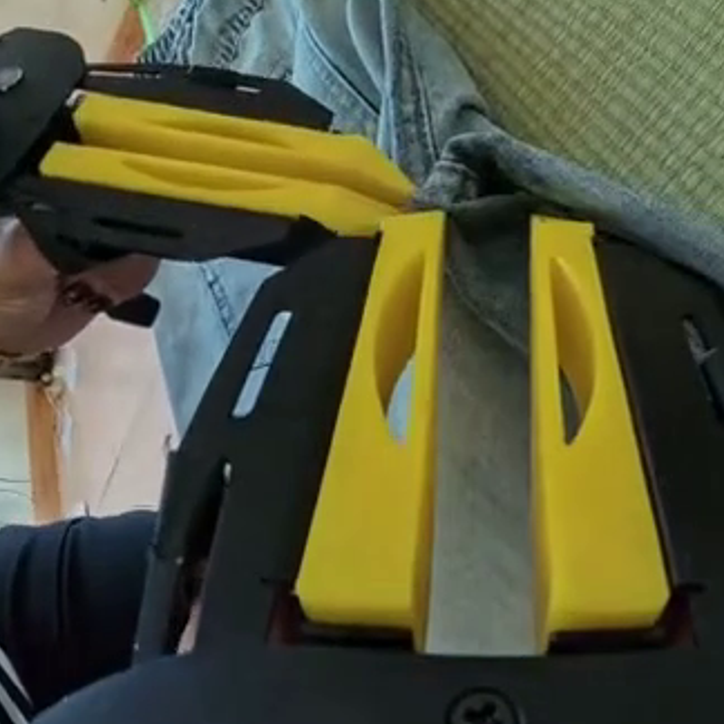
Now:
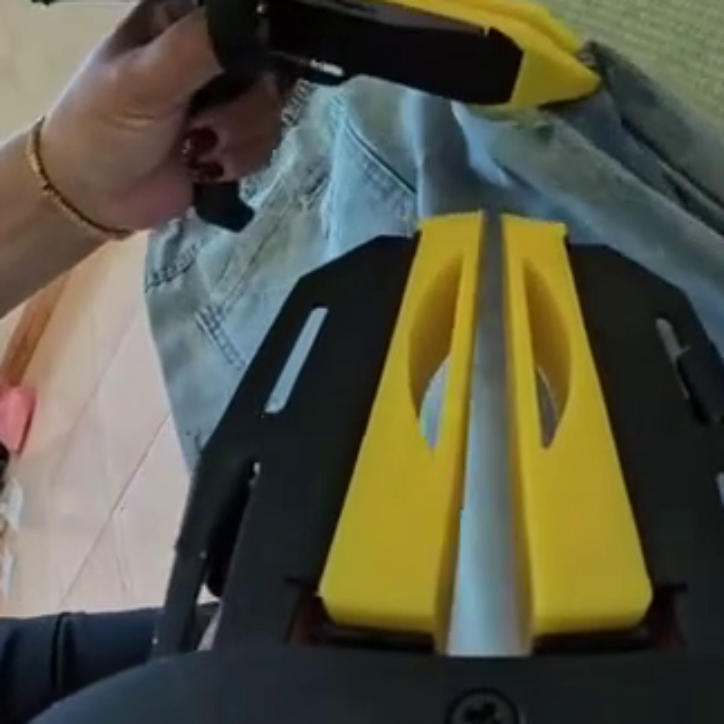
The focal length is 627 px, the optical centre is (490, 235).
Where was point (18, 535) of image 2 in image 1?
[76, 394]
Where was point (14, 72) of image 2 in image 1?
out of view
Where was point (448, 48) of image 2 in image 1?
moved
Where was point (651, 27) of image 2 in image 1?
out of view
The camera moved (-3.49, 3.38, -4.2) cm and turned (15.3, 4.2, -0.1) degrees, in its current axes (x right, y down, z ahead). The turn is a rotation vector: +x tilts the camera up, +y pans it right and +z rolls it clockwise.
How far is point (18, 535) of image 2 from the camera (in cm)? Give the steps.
Same point in image 1: (76, 394)
Lens distortion: too large to triangulate
Depth by eye ≈ 217.7 cm
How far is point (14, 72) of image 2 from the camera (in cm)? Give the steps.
Same point in image 1: out of view, so can't triangulate
Depth by eye ≈ 217.0 cm
